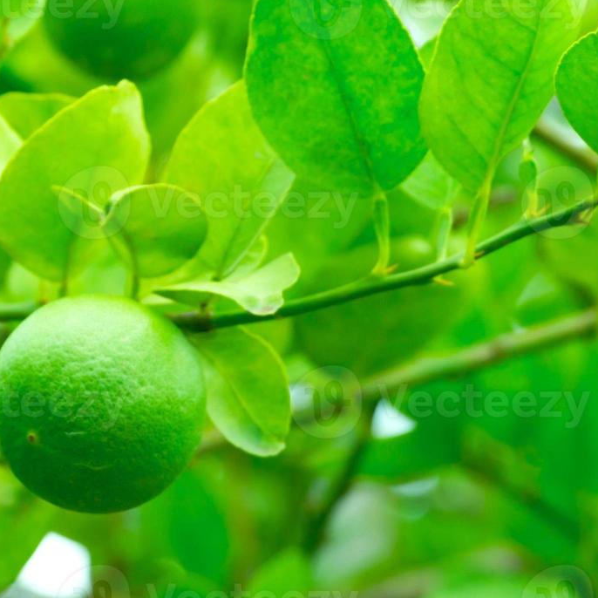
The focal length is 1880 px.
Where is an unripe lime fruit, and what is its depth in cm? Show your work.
Pixel: (96, 404)
Opposite edges: (44, 307), (149, 499)
Size in the image = sqrt((149 - 44)**2 + (499 - 307)**2) = 219 px
True size ~ 4.3 cm
Depth = focal length * true size / size in the image = 1880 * 4.3 / 219 = 36.9 cm
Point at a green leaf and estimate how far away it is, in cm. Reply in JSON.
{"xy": [500, 61], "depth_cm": 36.5}
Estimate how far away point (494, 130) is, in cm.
37.2
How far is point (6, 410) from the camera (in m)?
0.374
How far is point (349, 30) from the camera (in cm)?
36.6
